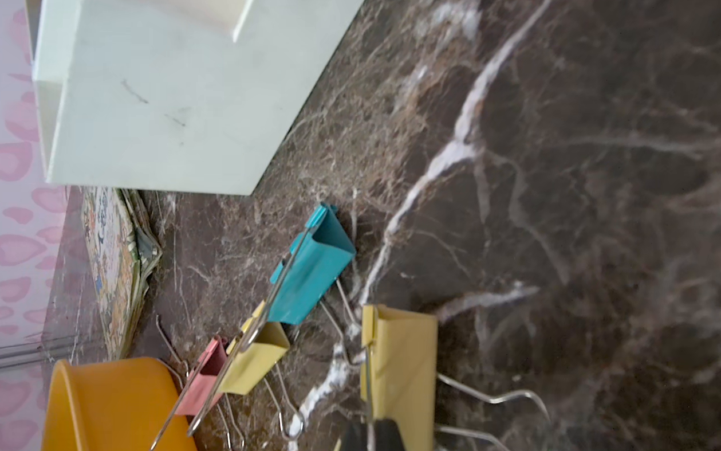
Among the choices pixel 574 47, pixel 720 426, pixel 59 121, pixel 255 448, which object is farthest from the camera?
pixel 255 448

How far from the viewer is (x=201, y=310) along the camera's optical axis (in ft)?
0.86

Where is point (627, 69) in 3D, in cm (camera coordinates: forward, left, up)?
(9.5, -6.7, 3.6)

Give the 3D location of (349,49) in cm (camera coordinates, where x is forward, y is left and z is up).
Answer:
(16.5, 0.4, 7.0)

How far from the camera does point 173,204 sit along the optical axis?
0.980 ft

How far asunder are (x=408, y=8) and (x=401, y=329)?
0.11 m

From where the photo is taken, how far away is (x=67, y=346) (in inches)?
23.52

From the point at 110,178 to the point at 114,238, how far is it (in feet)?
0.86

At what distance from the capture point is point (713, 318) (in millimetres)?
84

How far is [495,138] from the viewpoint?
4.69 inches

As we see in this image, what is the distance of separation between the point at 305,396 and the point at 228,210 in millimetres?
114

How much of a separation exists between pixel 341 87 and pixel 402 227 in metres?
0.07

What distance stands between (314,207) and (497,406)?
107 mm

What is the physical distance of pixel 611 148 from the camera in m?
0.10

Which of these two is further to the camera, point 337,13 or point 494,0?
point 337,13

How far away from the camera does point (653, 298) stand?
3.60 inches

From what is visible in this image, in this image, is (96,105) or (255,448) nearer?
(96,105)

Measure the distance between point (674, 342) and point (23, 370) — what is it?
1084 millimetres

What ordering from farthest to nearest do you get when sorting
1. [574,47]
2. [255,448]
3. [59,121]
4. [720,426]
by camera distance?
[255,448], [59,121], [574,47], [720,426]

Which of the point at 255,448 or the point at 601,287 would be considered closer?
the point at 601,287

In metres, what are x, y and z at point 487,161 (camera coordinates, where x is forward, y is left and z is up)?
(0.121, -0.040, 0.019)

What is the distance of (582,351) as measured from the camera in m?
0.10

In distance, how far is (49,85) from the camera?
7.17 inches
